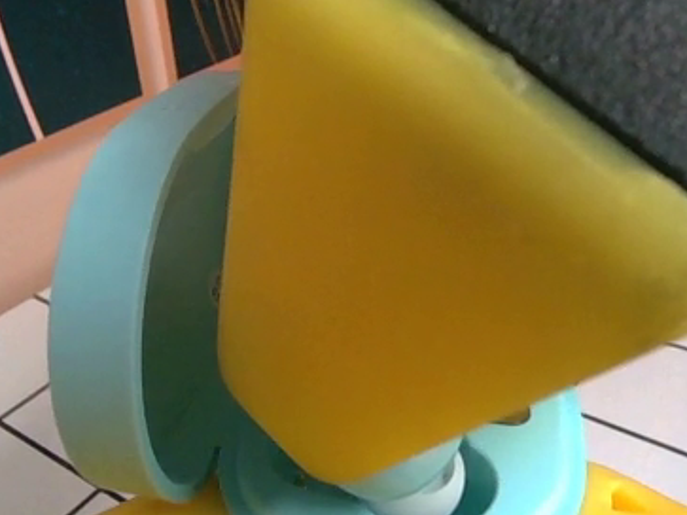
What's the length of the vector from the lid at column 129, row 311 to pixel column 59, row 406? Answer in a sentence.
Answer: From the lid at column 129, row 311 to pixel column 59, row 406 it is 0.011m.
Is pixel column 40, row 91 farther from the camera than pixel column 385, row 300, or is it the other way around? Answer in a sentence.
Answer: Seen from the camera, of pixel column 40, row 91 and pixel column 385, row 300 the further one is pixel column 40, row 91.
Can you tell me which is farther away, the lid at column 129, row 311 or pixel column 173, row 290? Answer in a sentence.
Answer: Between the lid at column 129, row 311 and pixel column 173, row 290, the one lying at greater depth is pixel column 173, row 290.
